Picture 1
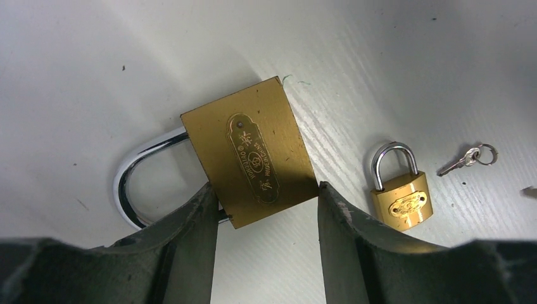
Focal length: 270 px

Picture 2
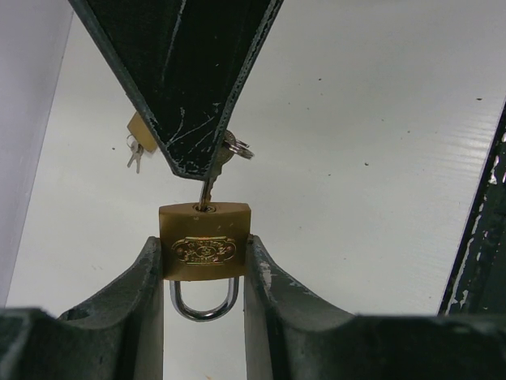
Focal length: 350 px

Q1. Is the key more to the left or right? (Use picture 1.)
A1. right

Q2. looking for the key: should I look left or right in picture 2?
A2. left

